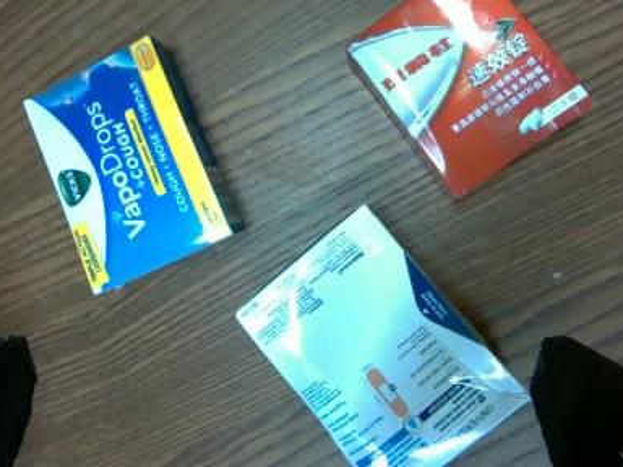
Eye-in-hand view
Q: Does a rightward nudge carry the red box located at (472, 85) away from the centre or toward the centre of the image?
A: Away from the centre.
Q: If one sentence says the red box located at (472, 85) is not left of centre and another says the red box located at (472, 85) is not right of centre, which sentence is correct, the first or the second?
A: The first.
